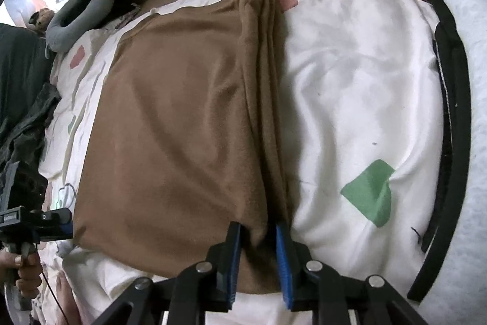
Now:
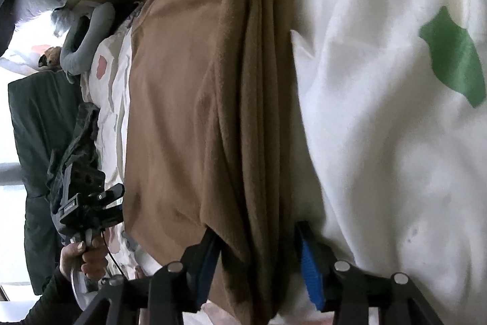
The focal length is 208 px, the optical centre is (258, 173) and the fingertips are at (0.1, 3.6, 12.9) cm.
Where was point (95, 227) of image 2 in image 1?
[33, 241]
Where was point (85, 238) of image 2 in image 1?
[21, 250]
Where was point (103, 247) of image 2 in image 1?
[38, 266]
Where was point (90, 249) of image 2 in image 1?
[26, 266]
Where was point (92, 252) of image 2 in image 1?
[28, 269]
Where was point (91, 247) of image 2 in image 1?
[27, 263]
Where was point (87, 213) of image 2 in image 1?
[28, 227]
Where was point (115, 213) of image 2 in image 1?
[58, 232]
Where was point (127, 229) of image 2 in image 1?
[74, 239]
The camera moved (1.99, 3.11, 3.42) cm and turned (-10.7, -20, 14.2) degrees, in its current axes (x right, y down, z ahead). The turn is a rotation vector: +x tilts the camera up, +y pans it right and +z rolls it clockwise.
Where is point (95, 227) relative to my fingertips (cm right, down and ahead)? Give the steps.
Match in image 1: (33, 241)
Lens distortion: too large to triangulate
Depth ≈ 22.6 cm
Right of the camera ≈ -23.7 cm
Down from the camera ≈ 7.8 cm
From the fingertips = (right, down, depth) - fingertips = (-23.7, 7.8, 22.6) - (0.1, 3.6, 12.9) = (-23.8, 4.2, 9.7) cm
Is that point where the fingertips would close? no
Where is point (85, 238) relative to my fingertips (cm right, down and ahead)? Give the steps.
Match in image 1: (21, 250)
Lens distortion: too large to triangulate
Depth ≈ 20.7 cm
Right of the camera ≈ -24.5 cm
Down from the camera ≈ 9.2 cm
From the fingertips = (right, down, depth) - fingertips = (-24.5, 9.2, 20.7) - (0.1, 3.6, 12.9) = (-24.6, 5.6, 7.8) cm
Is that point where the fingertips would close? no
